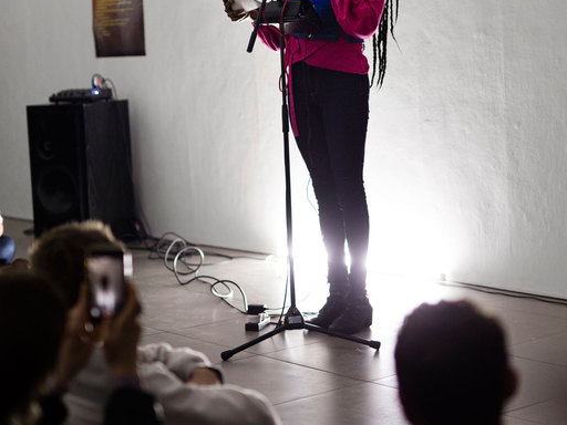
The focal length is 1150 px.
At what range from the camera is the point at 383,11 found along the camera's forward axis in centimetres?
421

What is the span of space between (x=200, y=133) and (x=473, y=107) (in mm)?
2049

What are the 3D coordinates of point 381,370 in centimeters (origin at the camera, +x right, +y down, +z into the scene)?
(32, 52, 378)

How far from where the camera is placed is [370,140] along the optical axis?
5.35m

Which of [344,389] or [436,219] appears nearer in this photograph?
[344,389]

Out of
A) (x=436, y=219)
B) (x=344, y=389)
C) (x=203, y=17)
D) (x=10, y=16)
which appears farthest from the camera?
(x=10, y=16)

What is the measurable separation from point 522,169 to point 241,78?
1.91 metres

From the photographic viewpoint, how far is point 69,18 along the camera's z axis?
24.1 ft

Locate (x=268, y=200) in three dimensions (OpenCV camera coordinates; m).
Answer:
(-0.08, -0.06, 6.08)

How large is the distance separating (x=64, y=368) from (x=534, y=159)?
3.28 metres

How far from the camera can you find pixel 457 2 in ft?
16.0

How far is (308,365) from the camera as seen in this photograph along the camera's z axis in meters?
3.87

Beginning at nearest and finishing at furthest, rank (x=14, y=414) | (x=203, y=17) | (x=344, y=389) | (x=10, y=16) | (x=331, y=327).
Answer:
(x=14, y=414) < (x=344, y=389) < (x=331, y=327) < (x=203, y=17) < (x=10, y=16)

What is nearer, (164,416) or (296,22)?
(164,416)

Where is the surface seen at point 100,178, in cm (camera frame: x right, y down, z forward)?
(-107, -20, 670)

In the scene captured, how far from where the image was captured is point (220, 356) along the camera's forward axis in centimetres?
403

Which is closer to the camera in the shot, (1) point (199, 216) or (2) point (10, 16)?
(1) point (199, 216)

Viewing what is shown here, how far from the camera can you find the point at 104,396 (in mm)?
1728

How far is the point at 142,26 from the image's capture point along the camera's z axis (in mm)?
6760

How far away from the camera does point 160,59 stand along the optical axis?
6.68 metres

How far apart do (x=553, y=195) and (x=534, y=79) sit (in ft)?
1.56

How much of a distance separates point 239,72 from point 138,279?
4.16 feet

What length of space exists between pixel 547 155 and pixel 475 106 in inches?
16.1
